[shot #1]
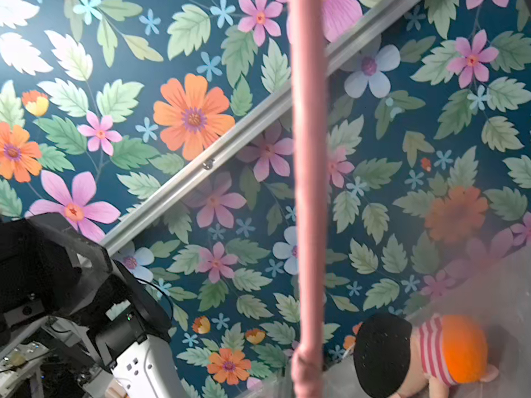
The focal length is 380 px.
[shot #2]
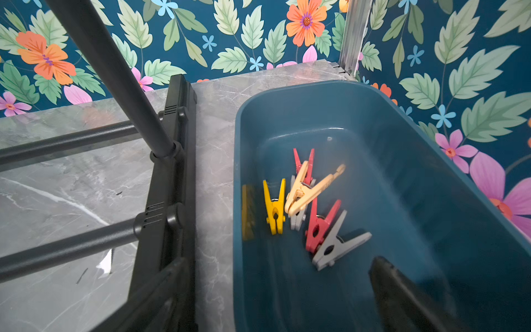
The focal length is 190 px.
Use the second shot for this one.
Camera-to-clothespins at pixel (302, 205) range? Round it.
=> 8 in
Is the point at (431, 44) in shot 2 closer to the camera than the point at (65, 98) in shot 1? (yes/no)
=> yes
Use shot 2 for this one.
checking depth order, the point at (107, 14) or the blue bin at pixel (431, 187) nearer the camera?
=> the blue bin at pixel (431, 187)
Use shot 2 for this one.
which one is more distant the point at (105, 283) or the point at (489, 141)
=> the point at (489, 141)
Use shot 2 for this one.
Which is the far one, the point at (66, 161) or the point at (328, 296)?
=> the point at (66, 161)
